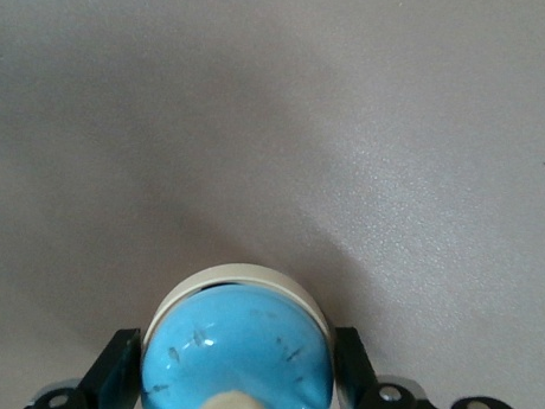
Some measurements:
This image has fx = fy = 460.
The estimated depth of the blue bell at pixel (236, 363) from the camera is 12.5cm.
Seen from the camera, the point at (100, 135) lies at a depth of 14.8cm.
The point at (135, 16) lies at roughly 14.2cm from the camera.
